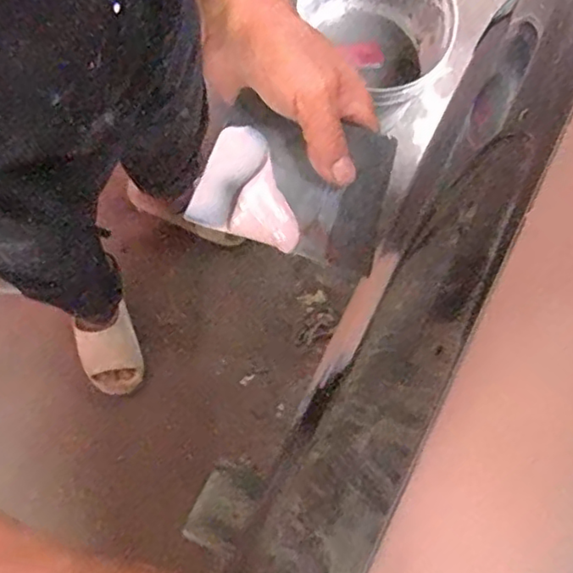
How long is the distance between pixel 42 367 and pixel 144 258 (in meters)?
0.330

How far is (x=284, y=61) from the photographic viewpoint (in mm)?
342

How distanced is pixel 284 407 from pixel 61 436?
474mm

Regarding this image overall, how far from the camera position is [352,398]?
0.532 meters

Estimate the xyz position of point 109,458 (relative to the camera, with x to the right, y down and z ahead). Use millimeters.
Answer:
(-371, 363, 1287)

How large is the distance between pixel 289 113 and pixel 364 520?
0.237 metres

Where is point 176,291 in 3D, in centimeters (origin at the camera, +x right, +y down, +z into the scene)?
(-24.7, 1.0, 137.7)

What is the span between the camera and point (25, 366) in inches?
53.14

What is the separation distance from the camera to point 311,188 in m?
0.388

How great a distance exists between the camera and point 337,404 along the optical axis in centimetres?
55.4

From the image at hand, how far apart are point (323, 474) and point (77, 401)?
3.223ft

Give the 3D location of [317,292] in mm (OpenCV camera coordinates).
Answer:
(69, 12, 1363)

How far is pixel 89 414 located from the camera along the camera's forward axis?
1332 mm

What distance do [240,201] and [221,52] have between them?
0.290ft

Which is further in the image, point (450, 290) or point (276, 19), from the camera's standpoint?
point (450, 290)

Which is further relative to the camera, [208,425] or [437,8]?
[208,425]

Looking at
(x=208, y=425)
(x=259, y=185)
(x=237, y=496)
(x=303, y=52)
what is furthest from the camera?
(x=208, y=425)

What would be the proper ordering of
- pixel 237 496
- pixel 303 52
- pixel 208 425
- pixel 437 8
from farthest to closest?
pixel 208 425 → pixel 437 8 → pixel 237 496 → pixel 303 52

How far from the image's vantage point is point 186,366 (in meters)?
1.366

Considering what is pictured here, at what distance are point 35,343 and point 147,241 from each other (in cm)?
34.2

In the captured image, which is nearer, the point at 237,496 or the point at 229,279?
the point at 237,496

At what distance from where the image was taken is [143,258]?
1380 millimetres

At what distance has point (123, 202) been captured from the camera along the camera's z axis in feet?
4.454
